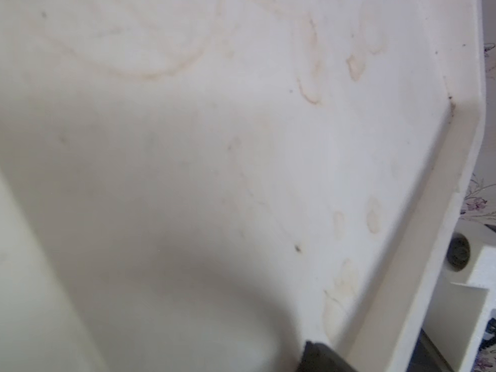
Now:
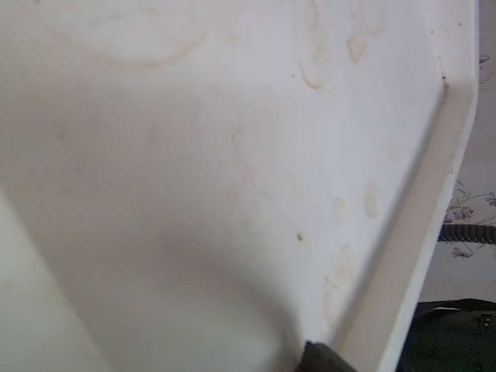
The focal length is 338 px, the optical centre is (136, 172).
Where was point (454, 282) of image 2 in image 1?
hidden
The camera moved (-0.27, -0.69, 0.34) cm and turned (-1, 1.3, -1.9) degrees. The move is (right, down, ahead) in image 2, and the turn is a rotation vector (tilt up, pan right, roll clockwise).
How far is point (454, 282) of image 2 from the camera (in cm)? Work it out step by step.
Match in image 1: hidden, so can't triangulate
Depth by eye ~ 60.0 cm
